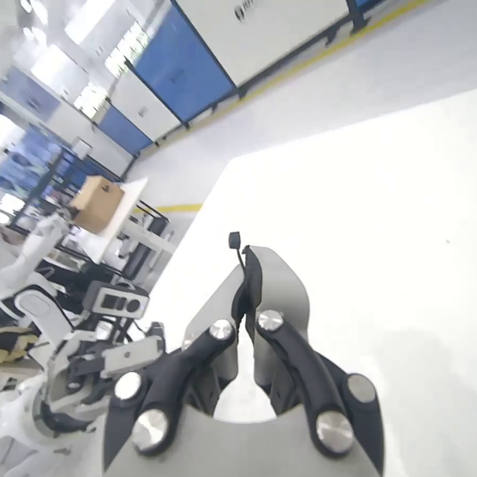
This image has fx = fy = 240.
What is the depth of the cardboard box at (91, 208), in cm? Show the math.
Actual size ~ 34.4 cm
Endpoints: (81, 227), (108, 180)
Size in the image = sqrt((108 - 81)**2 + (227 - 180)**2) = 54 px
Depth = focal length * actual size / size in the image = 240 * 34.4 / 54 = 152.9 cm
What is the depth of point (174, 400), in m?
0.063
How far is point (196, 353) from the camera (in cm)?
7.8
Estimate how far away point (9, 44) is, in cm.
318.0
